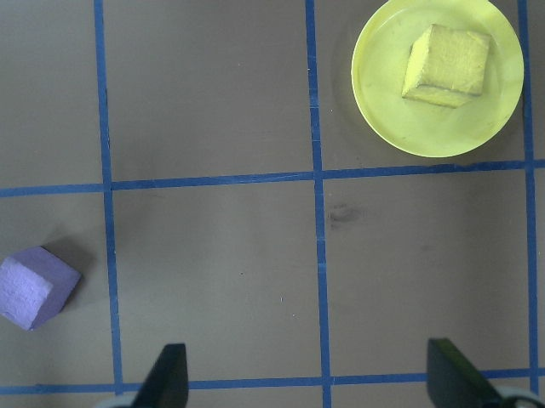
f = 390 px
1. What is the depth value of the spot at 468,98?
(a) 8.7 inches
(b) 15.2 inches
(b) 15.2 inches
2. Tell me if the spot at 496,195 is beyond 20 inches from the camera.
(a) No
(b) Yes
(a) No
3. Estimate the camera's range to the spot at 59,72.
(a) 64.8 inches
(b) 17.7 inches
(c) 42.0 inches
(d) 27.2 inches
(b) 17.7 inches
